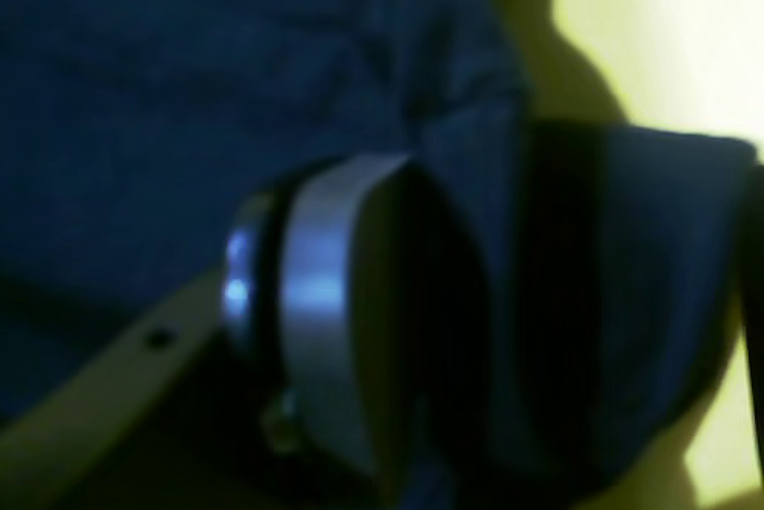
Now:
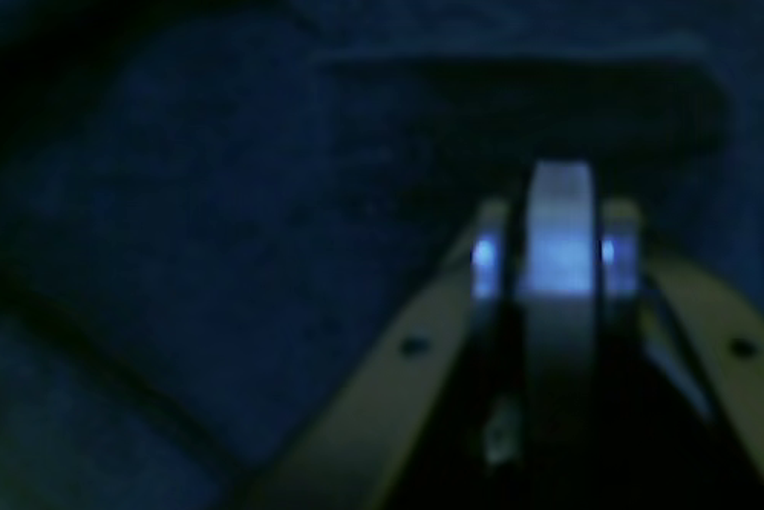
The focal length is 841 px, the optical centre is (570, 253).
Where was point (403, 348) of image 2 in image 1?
on the gripper
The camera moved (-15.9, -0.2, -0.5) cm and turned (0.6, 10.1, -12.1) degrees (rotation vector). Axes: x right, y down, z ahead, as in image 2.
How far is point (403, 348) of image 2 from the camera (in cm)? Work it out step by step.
Match in image 1: it moves with the camera, so can't triangulate
Depth ≈ 8.7 cm
